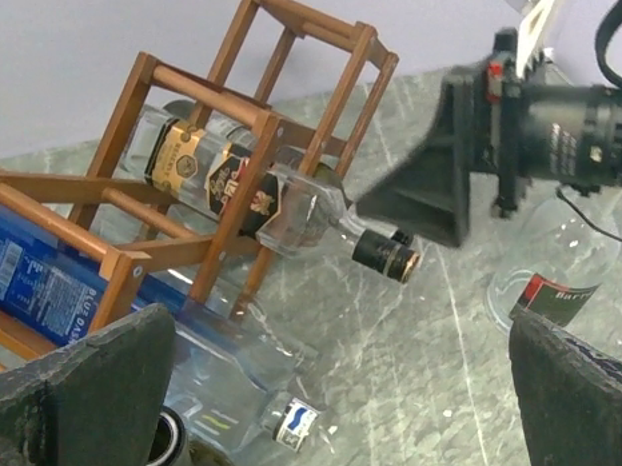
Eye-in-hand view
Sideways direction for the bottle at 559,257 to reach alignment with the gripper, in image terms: left.
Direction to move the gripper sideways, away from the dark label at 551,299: left.
